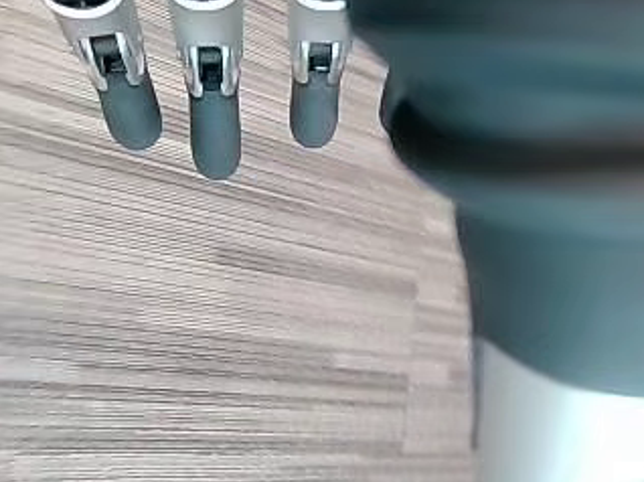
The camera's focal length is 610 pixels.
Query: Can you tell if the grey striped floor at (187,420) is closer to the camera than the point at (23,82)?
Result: no
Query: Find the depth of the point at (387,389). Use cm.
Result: ~73.7 cm
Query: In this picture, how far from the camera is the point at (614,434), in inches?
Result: ~2.5 in
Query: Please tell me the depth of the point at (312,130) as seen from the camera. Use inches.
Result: ~6.7 in
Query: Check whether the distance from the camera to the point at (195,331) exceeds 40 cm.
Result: yes
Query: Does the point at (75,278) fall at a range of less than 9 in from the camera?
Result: no
